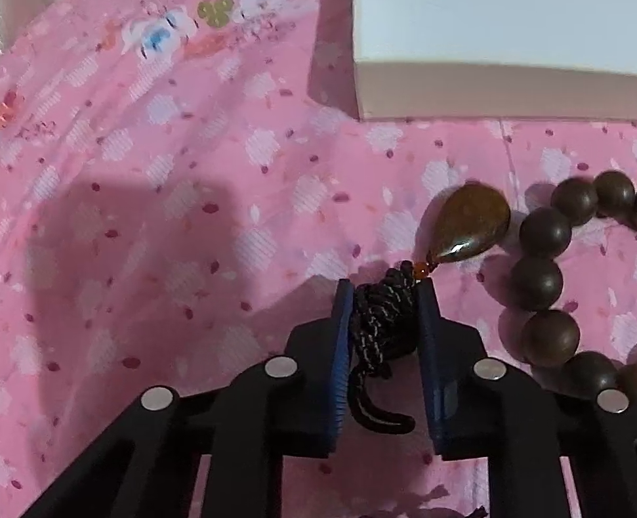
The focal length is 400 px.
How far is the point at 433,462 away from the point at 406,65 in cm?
13.9

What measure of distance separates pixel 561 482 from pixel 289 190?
13.6 centimetres

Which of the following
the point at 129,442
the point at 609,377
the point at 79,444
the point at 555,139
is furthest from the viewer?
the point at 555,139

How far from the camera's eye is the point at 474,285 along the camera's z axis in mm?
134

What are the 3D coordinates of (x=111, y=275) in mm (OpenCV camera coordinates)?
(-84, 9, 149)

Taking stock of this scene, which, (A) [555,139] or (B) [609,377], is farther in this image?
(A) [555,139]

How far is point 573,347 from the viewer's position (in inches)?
4.24

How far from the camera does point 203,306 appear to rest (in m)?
0.143

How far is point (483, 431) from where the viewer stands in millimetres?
66

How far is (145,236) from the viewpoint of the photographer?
15.4 centimetres

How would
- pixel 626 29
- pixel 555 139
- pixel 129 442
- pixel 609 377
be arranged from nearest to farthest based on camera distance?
1. pixel 129 442
2. pixel 609 377
3. pixel 555 139
4. pixel 626 29

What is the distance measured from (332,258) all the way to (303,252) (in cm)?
1.1

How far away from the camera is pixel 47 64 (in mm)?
222

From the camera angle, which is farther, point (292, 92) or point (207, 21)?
point (207, 21)

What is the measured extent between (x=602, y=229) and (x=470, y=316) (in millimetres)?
68

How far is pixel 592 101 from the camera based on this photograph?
0.458 feet

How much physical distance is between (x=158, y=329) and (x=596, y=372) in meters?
0.148

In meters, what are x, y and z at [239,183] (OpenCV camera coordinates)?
(-0.032, -0.030, 0.161)

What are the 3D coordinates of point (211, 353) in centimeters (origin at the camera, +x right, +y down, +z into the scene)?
(-3.8, 3.4, 13.7)

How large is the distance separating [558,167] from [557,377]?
89 millimetres

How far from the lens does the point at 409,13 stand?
0.195 meters

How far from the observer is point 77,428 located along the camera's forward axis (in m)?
0.127

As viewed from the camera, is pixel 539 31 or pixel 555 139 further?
pixel 539 31
